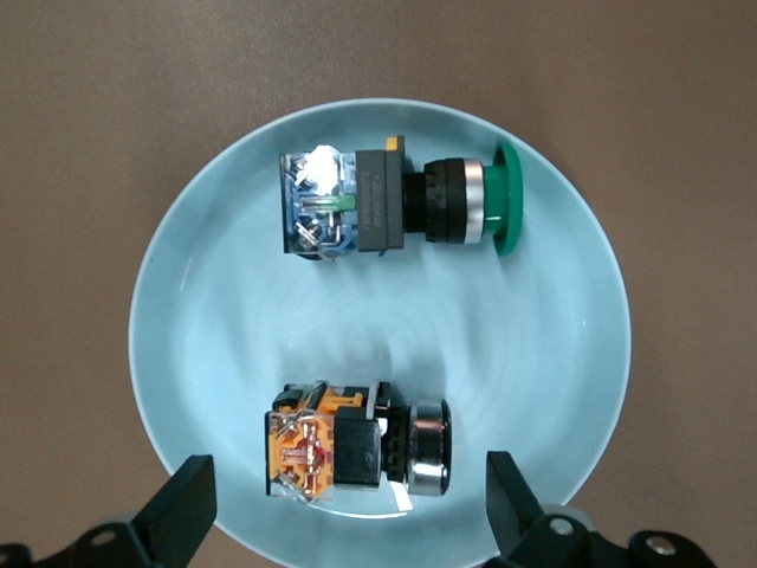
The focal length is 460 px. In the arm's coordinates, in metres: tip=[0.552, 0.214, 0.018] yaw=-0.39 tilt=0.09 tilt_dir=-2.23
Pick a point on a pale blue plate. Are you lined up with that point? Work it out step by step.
Pale blue plate: pixel (212, 297)
Where the gripper would land: (353, 462)
Error right in the image ≈ -0.058 m
Error up in the image ≈ 0.056 m
Image right, in the arm's axes = (cos(yaw), sin(yaw)) = (cos(-0.39), sin(-0.39)) = (0.925, -0.380)
Image up, in the arm's axes = (-sin(yaw), cos(yaw)) = (0.380, 0.925)
Move = error right × image right + error up × image up = -0.058 × (0.925, -0.380) + 0.056 × (0.380, 0.925) = (-0.032, 0.074) m
Goal = tip + move = (0.552, 0.214) + (-0.032, 0.074) = (0.520, 0.288) m
Length of the move = √((-0.032)² + 0.074²) = 0.081 m
Lined up (within 0.02 m)? 0.081 ≥ 0.02, so no
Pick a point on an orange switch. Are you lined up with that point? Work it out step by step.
Orange switch: pixel (356, 440)
Where the gripper would land: (353, 462)
Error right in the image ≈ 0.002 m
Error up in the image ≈ 0.009 m
Image right, in the arm's axes = (cos(yaw), sin(yaw)) = (cos(-0.39), sin(-0.39)) = (0.925, -0.380)
Image up, in the arm's axes = (-sin(yaw), cos(yaw)) = (0.380, 0.925)
Move = error right × image right + error up × image up = 0.002 × (0.925, -0.380) + 0.009 × (0.380, 0.925) = (0.005, 0.008) m
Goal = tip + move = (0.552, 0.214) + (0.005, 0.008) = (0.557, 0.222) m
Length of the move = √(0.005² + 0.008²) = 0.009 m
Lined up (within 0.02 m)? 0.009 < 0.02, so yes
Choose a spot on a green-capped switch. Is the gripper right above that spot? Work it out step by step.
Green-capped switch: pixel (390, 201)
Where the gripper would land: (353, 462)
Error right in the image ≈ 0.015 m
Error up in the image ≈ 0.093 m
Image right, in the arm's axes = (cos(yaw), sin(yaw)) = (cos(-0.39), sin(-0.39)) = (0.925, -0.380)
Image up, in the arm's axes = (-sin(yaw), cos(yaw)) = (0.380, 0.925)
Move = error right × image right + error up × image up = 0.015 × (0.925, -0.380) + 0.093 × (0.380, 0.925) = (0.049, 0.080) m
Goal = tip + move = (0.552, 0.214) + (0.049, 0.080) = (0.601, 0.294) m
Length of the move = √(0.049² + 0.080²) = 0.094 m
Lined up (within 0.02 m)? 0.094 ≥ 0.02, so no
